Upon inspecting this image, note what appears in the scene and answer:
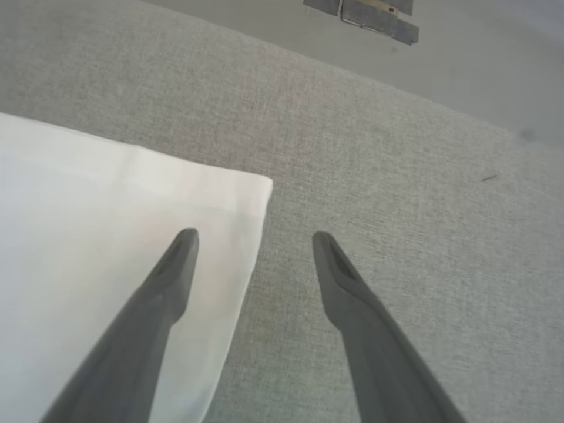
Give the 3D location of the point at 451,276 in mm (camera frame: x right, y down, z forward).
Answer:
(85, 33, 158)

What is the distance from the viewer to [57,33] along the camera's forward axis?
0.121 metres

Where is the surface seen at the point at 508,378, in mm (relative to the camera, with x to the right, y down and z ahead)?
(116, 86, 160)

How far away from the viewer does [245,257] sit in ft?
0.409

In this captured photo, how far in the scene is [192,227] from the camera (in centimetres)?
11.8

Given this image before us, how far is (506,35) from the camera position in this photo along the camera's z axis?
27.19 inches

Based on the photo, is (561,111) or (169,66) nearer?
(169,66)

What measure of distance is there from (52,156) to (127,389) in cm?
10.1

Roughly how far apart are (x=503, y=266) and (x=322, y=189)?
0.111 metres

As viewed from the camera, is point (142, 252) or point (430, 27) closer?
point (142, 252)

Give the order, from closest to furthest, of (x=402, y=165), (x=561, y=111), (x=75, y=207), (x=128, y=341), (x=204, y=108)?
(x=128, y=341), (x=75, y=207), (x=204, y=108), (x=402, y=165), (x=561, y=111)

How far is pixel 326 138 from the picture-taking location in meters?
0.151

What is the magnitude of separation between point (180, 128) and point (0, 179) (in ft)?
0.246

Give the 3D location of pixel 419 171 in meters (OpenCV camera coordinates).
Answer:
(0.073, -0.021, 0.165)

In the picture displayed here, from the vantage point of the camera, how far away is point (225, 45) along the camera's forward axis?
0.486ft

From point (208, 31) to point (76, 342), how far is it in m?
0.158

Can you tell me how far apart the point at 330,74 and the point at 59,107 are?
0.136 m

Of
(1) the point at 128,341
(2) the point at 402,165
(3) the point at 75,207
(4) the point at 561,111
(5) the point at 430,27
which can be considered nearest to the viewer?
(1) the point at 128,341

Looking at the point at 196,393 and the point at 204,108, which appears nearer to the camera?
the point at 196,393

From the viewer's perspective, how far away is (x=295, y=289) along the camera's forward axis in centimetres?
13.0

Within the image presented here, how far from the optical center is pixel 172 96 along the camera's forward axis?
0.131 meters

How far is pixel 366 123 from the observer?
163mm

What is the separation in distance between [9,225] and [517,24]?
38.62 inches
